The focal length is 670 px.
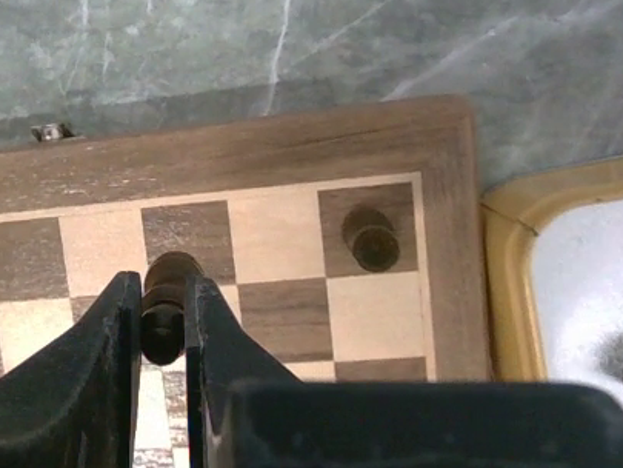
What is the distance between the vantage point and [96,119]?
246mm

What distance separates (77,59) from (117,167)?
5.1 cm

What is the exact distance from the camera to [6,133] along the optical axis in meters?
0.246

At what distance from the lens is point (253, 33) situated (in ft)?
0.794

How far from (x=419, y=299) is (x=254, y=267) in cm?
5.6

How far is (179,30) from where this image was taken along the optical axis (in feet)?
0.791

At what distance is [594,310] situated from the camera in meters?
0.263

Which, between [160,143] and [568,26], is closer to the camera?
[160,143]

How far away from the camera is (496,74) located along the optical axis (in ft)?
0.812

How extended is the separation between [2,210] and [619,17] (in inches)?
8.89

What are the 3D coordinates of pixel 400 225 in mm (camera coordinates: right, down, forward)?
(29, -3, 231)

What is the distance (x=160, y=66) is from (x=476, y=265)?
132 millimetres

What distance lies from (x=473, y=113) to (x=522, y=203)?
0.033 meters

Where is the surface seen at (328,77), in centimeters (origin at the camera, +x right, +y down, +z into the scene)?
(0.5, -5.7, 24.6)

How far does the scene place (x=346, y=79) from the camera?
0.246 m

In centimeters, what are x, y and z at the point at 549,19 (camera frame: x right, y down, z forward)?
(8.1, -7.5, 24.5)

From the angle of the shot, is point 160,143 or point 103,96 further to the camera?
point 103,96

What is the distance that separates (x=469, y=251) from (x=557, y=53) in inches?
3.04

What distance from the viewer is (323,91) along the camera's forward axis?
24.7cm

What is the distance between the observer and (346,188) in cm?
22.9
